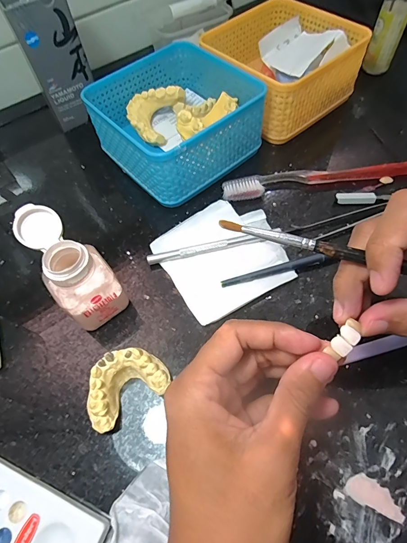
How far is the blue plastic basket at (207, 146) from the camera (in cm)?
32.2
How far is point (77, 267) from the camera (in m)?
0.216
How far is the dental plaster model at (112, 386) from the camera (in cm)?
22.0
